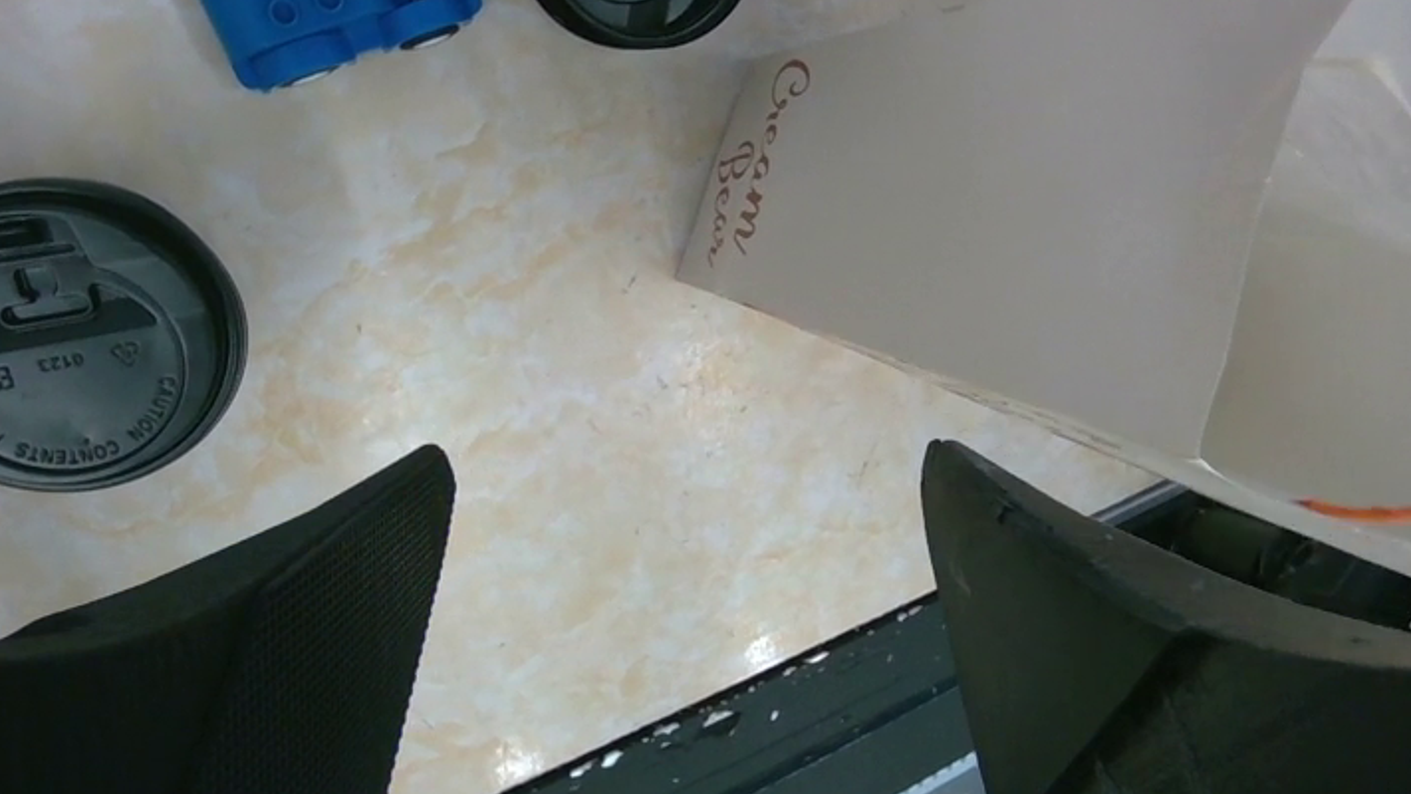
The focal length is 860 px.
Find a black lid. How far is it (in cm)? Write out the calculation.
Pixel: (50, 312)
Opposite edges: (53, 179), (53, 489)
Size in pixels = 489 - 179 = 310 px
Physical size ~ 8.7 cm
Depth = focal length * physical size / size in pixels = 860 * 8.7 / 310 = 24.1 cm
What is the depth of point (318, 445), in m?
0.362
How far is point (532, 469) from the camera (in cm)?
40.1
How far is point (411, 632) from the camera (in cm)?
12.7
